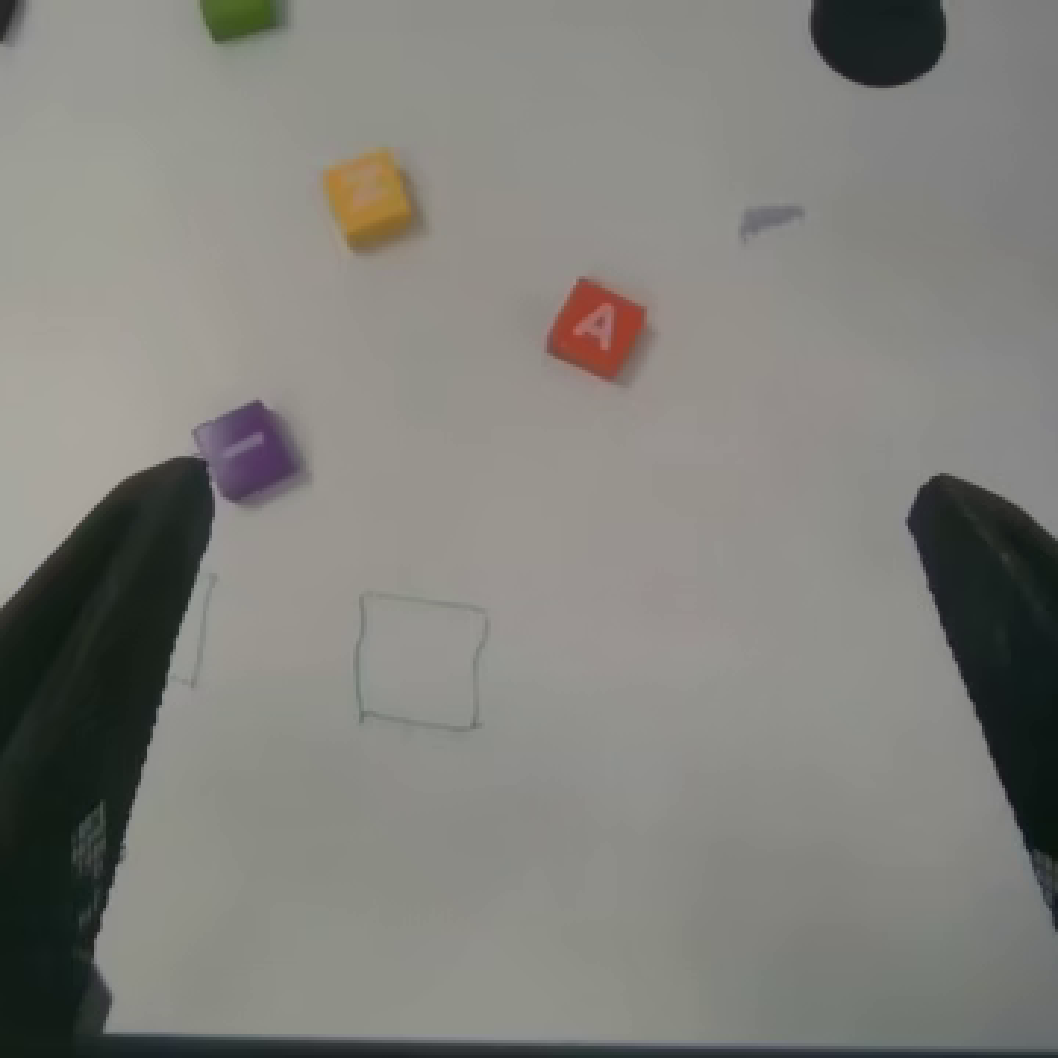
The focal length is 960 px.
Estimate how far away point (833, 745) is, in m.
0.369
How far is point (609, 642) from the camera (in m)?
0.376
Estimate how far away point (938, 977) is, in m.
0.356
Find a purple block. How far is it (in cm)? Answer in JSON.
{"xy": [242, 439], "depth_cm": 37.3}
